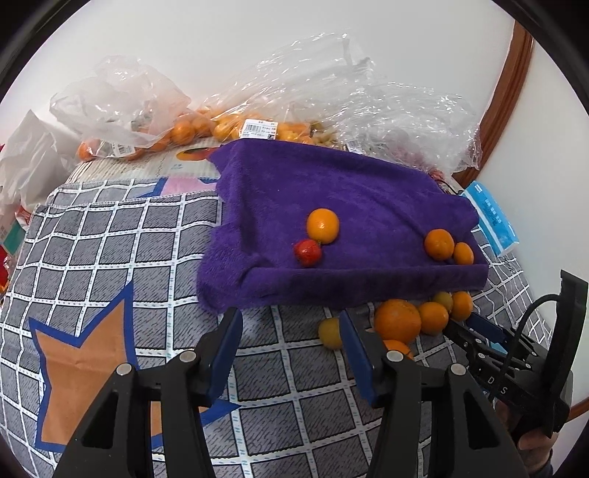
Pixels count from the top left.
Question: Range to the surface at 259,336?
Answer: That's 154 mm.

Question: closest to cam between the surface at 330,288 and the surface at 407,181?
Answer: The nearer one is the surface at 330,288.

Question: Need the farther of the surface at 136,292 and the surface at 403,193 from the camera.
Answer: The surface at 403,193, it's more distant.

